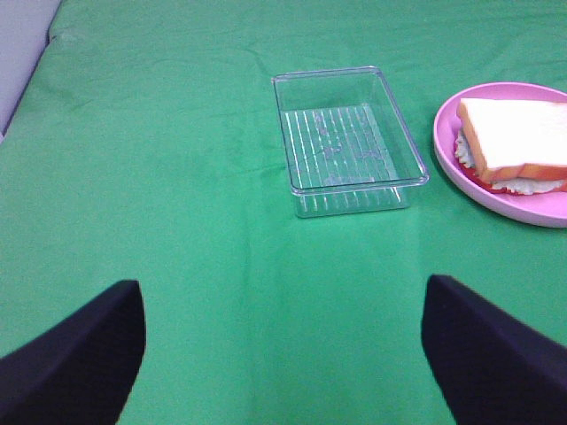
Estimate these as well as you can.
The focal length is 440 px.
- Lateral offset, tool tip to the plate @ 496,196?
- Right by 22.5 cm.
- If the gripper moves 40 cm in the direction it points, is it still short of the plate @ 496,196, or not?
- No.
